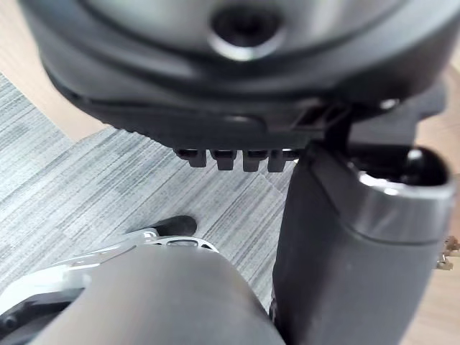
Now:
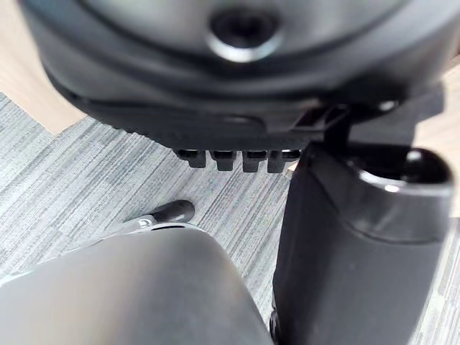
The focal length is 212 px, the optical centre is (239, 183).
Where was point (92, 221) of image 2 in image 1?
[96, 227]
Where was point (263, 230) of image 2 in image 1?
[263, 256]
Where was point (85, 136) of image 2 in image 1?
[102, 145]
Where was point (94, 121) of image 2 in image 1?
[113, 132]
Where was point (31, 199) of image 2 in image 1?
[43, 199]
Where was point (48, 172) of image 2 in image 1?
[63, 175]
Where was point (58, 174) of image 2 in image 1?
[72, 178]
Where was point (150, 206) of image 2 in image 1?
[154, 219]
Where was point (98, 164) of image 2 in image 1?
[110, 172]
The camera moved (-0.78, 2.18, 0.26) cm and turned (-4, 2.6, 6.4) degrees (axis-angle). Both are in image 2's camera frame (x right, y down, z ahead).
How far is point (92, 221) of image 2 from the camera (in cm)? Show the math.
Match in image 1: (96, 227)
Lens distortion: small
Corrected for the turn = (96, 227) rotated by (4, -2.6, -6.4) degrees = (89, 229)
Disparity in y = 229 - 221 = 8 px, too small to triangulate
Estimated depth ≈ 52.0 cm
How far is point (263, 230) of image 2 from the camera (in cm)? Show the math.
Match in image 1: (263, 256)
Lens distortion: small
Corrected for the turn = (263, 256) rotated by (4, -2.6, -6.4) degrees = (260, 237)
Disparity in y = 237 - 230 = 7 px, too small to triangulate
Estimated depth ≈ 63.4 cm
